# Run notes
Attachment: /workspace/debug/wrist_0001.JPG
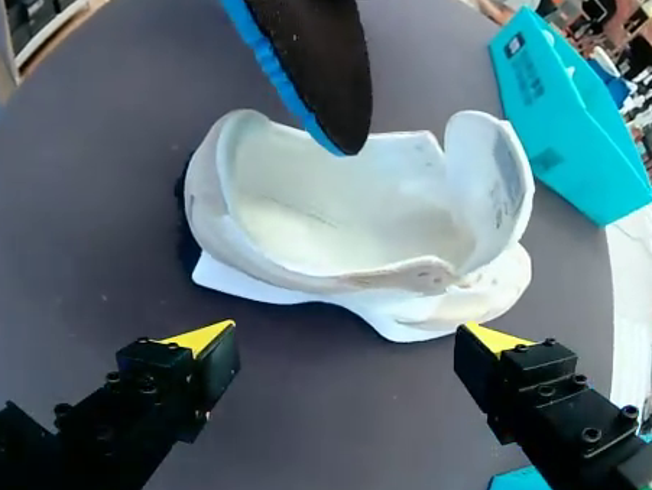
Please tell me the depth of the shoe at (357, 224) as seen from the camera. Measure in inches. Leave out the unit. 7.8
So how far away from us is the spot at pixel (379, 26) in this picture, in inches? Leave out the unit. 14.7
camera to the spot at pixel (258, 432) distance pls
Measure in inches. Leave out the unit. 7.3
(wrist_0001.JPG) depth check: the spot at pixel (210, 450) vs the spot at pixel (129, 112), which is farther spot at pixel (129, 112)
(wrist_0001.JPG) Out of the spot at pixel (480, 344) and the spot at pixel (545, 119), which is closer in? spot at pixel (480, 344)
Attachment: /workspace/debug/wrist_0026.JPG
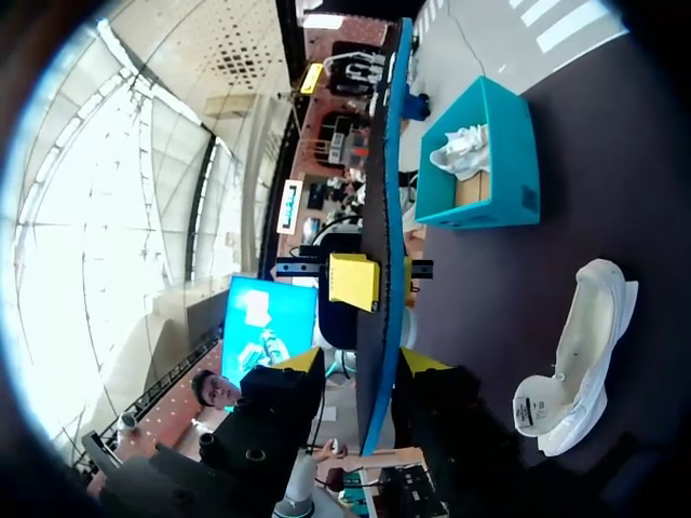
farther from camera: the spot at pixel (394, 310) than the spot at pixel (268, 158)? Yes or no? no
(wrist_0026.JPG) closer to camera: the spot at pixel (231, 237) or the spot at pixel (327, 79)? spot at pixel (327, 79)
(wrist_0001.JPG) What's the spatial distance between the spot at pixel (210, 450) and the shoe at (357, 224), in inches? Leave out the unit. 7.6
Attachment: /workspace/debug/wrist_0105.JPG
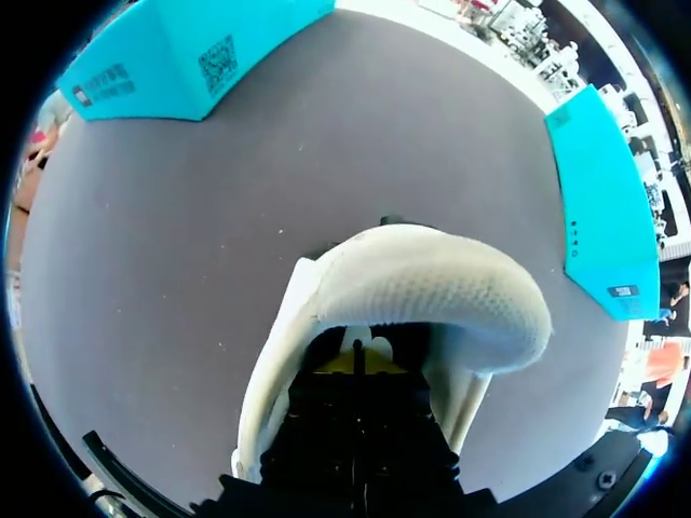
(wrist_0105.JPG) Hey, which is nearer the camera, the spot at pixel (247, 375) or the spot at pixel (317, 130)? spot at pixel (247, 375)
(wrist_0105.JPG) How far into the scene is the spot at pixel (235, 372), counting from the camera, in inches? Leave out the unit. 4.7
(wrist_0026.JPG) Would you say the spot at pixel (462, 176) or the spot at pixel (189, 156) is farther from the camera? spot at pixel (189, 156)
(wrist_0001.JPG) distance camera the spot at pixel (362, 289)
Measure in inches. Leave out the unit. 5.8
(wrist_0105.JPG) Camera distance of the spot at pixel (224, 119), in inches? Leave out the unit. 5.3
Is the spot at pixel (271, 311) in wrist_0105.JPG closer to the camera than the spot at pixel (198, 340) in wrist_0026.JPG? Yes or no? yes
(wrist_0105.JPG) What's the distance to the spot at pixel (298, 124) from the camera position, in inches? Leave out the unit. 5.8
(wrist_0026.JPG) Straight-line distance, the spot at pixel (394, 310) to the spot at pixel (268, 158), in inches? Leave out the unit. 292.4
